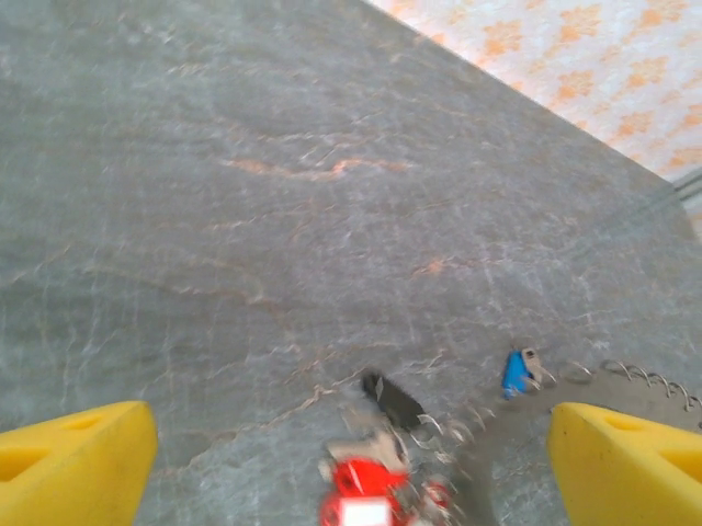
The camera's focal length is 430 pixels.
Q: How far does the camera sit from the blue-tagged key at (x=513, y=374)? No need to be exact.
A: Roughly 34 cm
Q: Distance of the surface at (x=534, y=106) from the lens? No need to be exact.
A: Roughly 61 cm
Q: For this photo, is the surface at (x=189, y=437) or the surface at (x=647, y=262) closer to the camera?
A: The surface at (x=189, y=437)
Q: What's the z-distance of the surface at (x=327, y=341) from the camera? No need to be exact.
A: Roughly 28 cm
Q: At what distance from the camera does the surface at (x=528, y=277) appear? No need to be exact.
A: Roughly 41 cm
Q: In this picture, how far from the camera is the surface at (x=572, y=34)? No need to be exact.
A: Roughly 55 cm
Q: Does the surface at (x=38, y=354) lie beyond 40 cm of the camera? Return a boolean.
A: False
